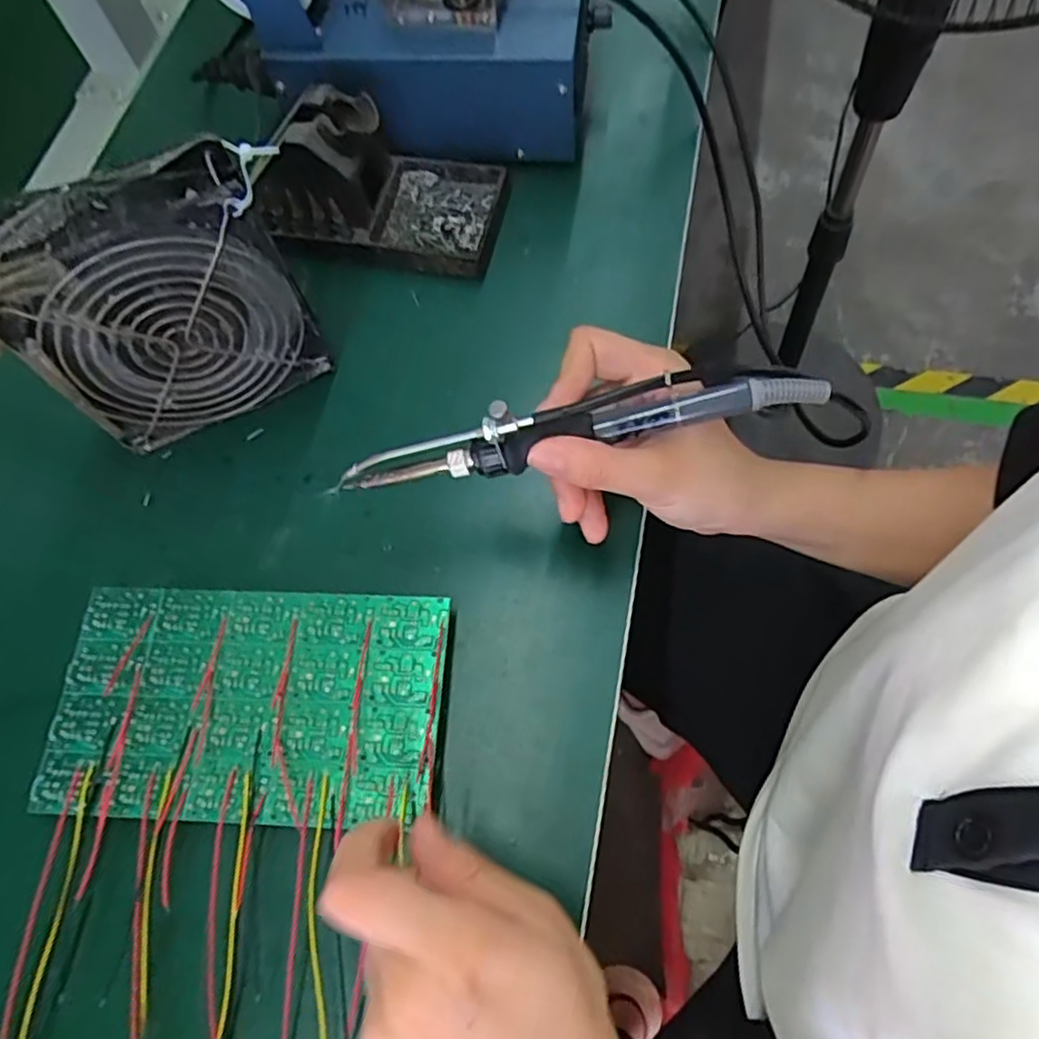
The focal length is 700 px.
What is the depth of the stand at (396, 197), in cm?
40.4
